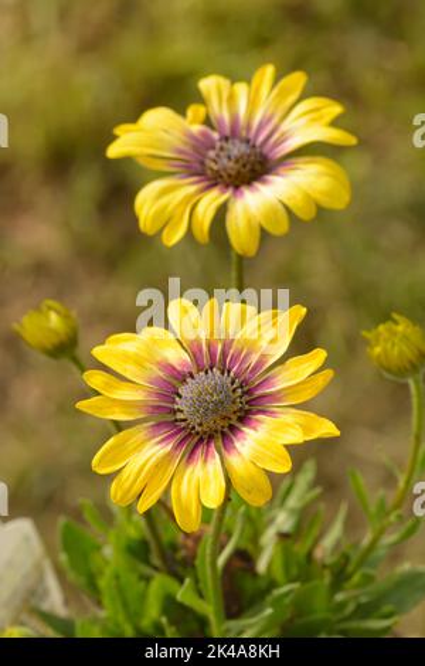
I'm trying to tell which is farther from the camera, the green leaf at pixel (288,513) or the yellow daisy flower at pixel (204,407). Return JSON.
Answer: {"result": "green leaf"}
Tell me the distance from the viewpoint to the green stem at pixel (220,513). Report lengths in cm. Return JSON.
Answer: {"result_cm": 36.8}
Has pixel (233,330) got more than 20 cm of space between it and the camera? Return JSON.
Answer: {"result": true}
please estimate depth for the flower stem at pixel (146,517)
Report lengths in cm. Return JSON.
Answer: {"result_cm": 41.2}
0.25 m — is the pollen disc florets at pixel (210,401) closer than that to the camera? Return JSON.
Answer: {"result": false}
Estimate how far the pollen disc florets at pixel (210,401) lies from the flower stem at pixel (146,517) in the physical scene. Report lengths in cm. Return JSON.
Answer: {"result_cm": 4.6}
